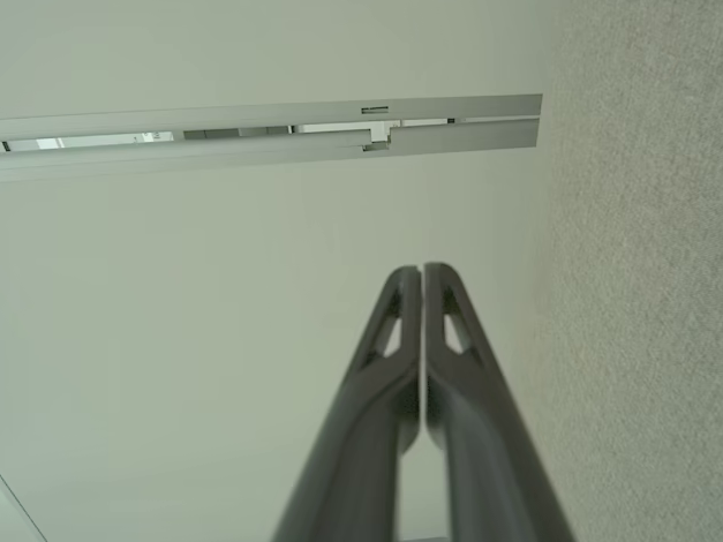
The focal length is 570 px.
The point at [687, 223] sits 22.8cm from the camera.
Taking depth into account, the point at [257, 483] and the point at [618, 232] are 106.4cm apart.
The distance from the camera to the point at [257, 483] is 119.4cm.
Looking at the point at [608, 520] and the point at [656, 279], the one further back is the point at [608, 520].
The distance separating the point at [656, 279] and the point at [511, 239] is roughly 60.2cm.
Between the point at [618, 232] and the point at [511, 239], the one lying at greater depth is the point at [511, 239].
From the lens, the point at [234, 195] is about 81.2cm away.
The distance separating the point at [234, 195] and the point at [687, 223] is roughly 67.0cm.
